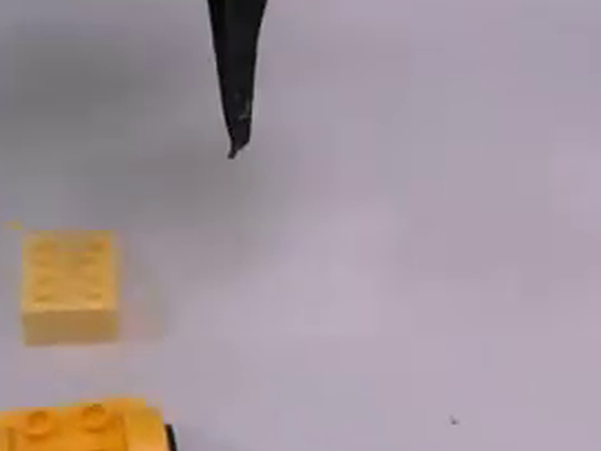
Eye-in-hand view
Input: Find the real distance, not the image one, between pixel (x=500, y=12) and pixel (x=283, y=219).
a) 45.0 cm
b) 21.9 cm
Output: b)
Input: Along the viewing direction, how far away is pixel (x=478, y=91)?
a) 178.6 cm
b) 44.2 cm
c) 88.9 cm
d) 358.9 cm
Output: b)
Input: Is the distance from the camera to pixel (x=261, y=56) smaller than the distance from the camera to pixel (x=288, y=372)?
a) No
b) Yes
Output: a)
